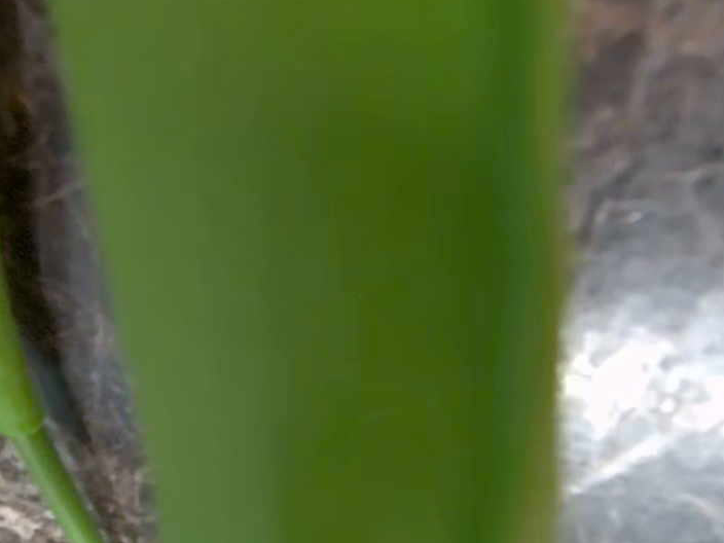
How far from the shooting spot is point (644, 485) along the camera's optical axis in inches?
3.71

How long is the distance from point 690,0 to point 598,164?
1.5 centimetres

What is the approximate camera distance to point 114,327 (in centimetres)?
8.8

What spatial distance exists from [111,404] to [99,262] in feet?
0.07

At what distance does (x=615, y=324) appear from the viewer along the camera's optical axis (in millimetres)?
85

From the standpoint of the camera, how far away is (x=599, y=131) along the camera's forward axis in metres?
0.08

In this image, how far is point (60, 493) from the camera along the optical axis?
0.300 feet

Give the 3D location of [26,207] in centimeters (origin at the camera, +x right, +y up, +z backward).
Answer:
(-4.2, 0.8, -8.2)

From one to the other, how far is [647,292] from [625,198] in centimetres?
1.1

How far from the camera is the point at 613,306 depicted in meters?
0.08

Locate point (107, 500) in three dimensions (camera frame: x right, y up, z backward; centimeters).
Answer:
(-4.1, -3.4, -10.2)

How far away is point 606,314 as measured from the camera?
0.08 metres

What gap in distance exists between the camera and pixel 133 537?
105 millimetres

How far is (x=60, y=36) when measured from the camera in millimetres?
73

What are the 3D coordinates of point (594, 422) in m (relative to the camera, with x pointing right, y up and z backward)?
(0.028, -0.018, -0.091)
